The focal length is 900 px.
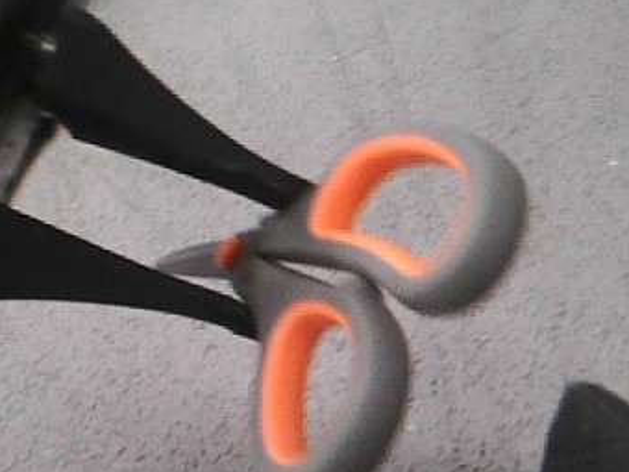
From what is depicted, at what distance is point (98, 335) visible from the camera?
1.733ft

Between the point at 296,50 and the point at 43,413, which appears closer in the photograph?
the point at 43,413

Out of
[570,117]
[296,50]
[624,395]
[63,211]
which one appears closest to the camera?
[624,395]

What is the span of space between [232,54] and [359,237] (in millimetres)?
583

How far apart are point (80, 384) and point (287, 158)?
20.4 centimetres

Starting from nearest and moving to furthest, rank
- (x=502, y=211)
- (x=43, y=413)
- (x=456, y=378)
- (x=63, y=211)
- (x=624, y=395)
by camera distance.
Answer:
(x=502, y=211)
(x=624, y=395)
(x=456, y=378)
(x=43, y=413)
(x=63, y=211)

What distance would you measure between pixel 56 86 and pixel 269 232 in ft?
0.214

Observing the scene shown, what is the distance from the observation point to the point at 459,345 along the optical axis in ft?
1.438

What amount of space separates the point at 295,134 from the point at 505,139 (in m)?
0.149

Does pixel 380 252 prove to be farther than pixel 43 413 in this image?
No

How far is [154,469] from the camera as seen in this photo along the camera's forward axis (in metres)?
0.439

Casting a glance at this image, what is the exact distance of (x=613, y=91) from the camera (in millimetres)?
545

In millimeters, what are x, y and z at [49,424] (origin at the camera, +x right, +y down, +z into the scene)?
(-144, 102, 486)

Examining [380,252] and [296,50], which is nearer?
[380,252]

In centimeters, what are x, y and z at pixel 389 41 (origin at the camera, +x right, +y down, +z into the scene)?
(5.5, -14.4, 67.6)

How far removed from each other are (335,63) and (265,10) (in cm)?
14.5

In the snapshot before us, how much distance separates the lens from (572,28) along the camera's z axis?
0.609 meters

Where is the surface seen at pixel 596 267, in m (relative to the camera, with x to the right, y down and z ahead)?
(0.134, 0.015, 0.448)

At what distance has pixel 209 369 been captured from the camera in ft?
1.568

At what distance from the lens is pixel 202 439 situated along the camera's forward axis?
443mm

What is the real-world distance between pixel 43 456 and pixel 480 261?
0.370m

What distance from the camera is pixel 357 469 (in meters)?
0.165

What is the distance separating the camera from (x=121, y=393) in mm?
486
